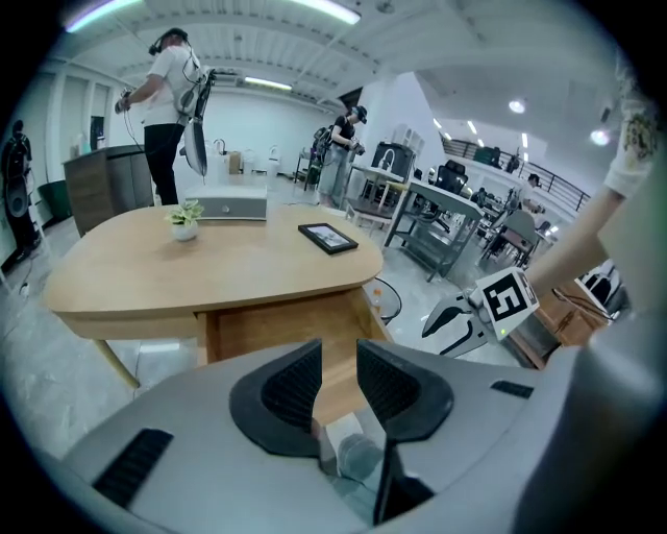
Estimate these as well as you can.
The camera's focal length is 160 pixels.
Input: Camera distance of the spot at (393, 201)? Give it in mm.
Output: 2373 millimetres
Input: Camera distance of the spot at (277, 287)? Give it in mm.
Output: 255 millimetres
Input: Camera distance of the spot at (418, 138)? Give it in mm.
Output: 3179 millimetres
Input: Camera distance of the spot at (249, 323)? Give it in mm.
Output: 283 millimetres
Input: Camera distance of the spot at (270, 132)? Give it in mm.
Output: 3843 millimetres
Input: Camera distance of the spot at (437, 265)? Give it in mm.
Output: 1294 millimetres
